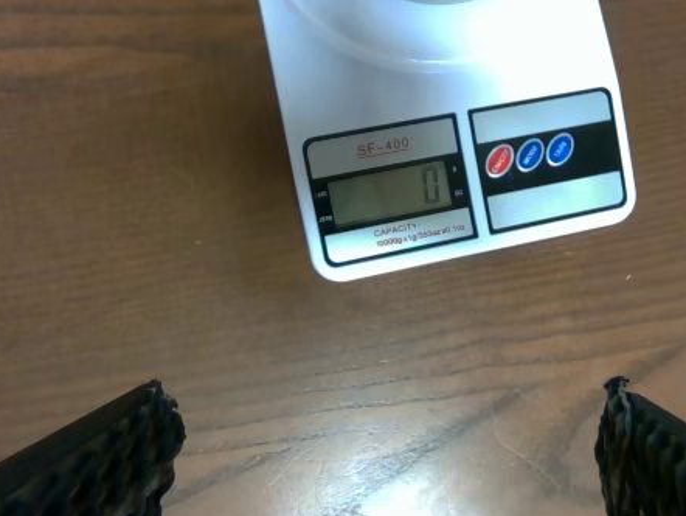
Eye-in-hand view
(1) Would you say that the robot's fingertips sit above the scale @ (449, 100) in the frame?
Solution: no
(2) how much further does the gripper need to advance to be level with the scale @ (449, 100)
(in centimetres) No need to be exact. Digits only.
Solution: 15
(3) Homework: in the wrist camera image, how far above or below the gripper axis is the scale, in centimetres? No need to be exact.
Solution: up by 3
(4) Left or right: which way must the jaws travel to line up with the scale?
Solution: right
